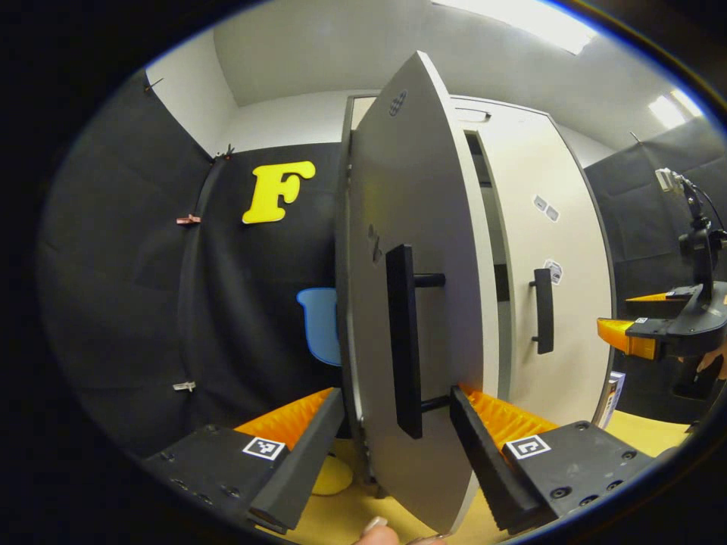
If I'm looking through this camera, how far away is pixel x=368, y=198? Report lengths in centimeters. 31 cm
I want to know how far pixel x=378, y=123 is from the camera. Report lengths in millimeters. 294 mm
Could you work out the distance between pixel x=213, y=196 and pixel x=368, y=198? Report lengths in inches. 33 in
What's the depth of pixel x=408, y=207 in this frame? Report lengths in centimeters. 21 cm
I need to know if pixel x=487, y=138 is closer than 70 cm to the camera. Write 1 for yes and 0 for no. 1
